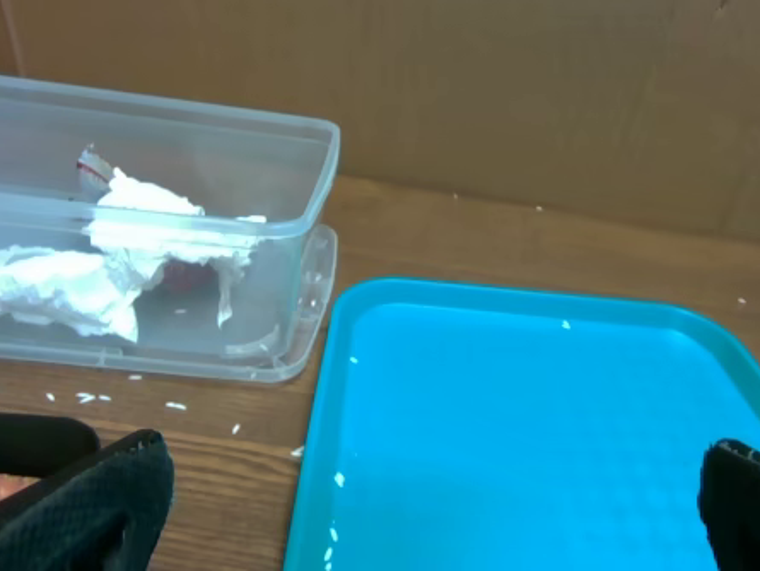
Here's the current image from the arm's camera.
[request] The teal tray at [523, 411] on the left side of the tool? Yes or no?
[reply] no
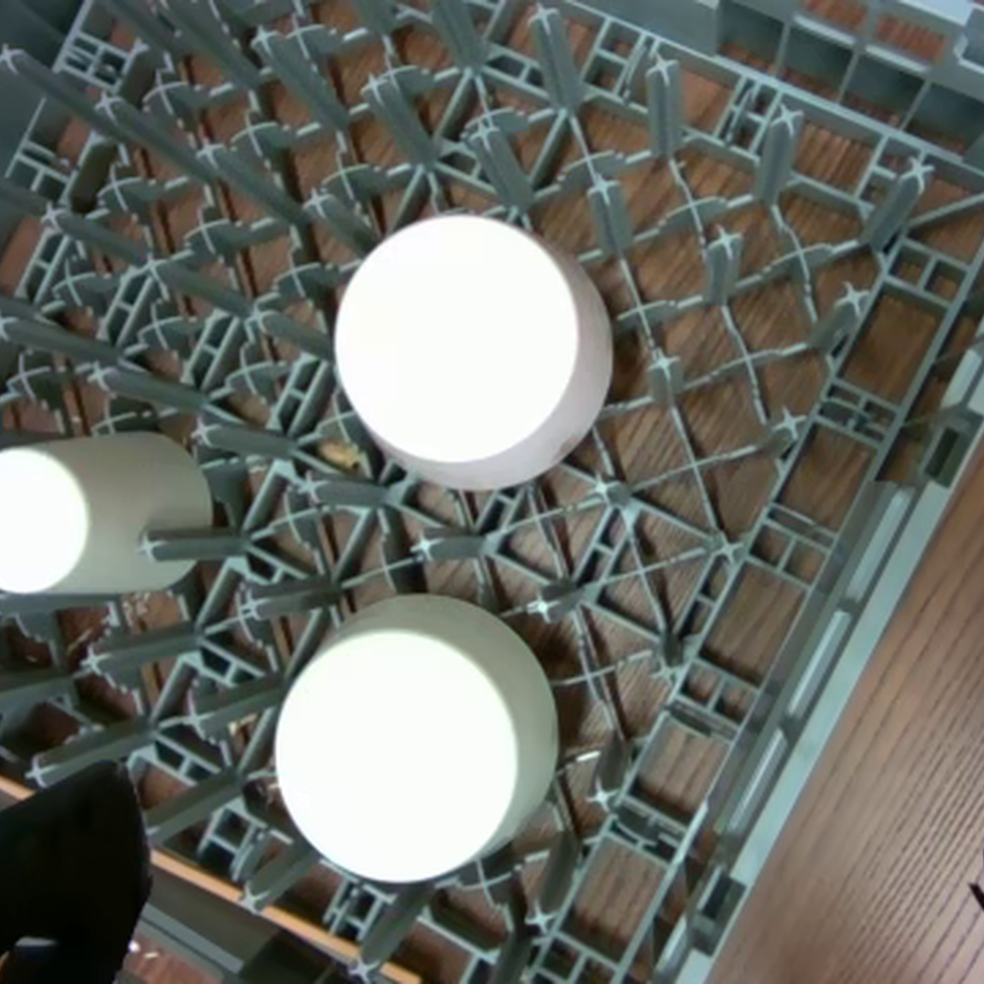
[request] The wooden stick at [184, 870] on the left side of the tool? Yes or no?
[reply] yes
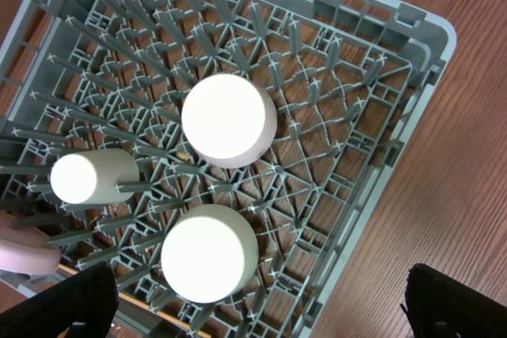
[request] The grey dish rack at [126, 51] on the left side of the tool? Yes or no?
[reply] yes
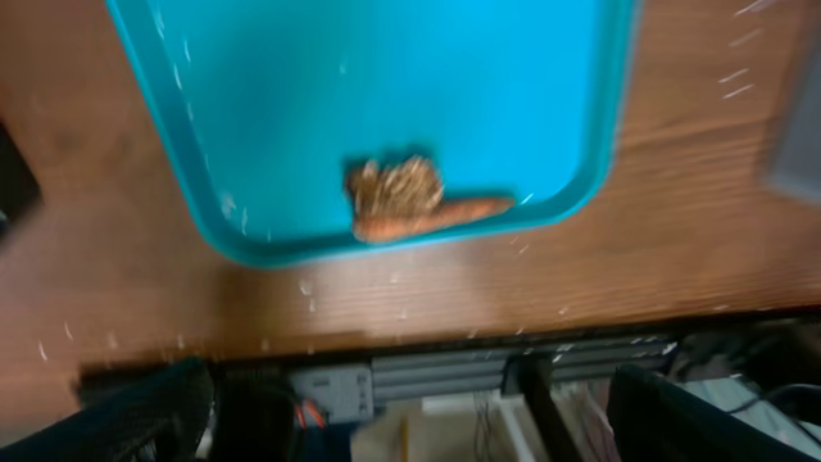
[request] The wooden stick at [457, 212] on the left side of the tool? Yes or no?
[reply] no
